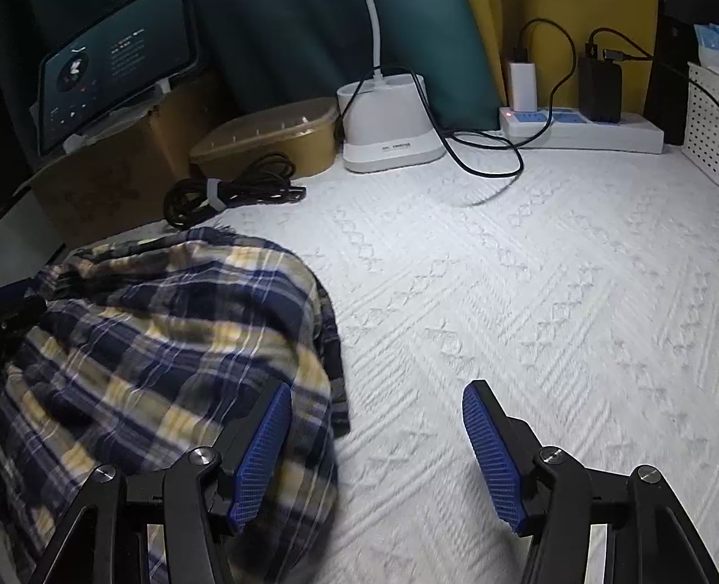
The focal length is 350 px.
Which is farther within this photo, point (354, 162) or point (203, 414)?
point (354, 162)

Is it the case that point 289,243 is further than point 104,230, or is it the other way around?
point 104,230

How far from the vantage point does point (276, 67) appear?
1.123 feet

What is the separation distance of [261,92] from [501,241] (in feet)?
1.15

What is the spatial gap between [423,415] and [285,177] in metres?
0.25

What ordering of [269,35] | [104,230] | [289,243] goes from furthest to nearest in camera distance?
[104,230], [269,35], [289,243]

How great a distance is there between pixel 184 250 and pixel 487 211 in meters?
0.20

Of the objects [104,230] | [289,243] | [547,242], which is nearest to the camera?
[547,242]

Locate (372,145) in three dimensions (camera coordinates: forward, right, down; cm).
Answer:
(33.4, 1.2, -15.0)

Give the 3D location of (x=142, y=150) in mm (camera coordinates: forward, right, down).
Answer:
(285, -224, -145)

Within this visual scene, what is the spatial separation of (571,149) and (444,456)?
0.31m

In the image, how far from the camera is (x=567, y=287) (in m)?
0.17

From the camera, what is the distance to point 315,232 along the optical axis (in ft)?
0.86

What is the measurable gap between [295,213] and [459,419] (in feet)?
0.71

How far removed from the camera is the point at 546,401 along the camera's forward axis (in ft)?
0.44

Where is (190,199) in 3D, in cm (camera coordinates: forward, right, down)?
(32.1, -17.4, -9.5)

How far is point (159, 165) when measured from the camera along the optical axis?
0.993ft

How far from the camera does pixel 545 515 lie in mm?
55

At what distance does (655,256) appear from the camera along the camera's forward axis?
0.17 meters

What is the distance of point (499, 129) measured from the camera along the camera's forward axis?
1.108 feet

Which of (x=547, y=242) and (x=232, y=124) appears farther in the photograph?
(x=232, y=124)

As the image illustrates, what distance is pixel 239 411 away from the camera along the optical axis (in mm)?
115

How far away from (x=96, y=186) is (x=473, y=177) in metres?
0.41
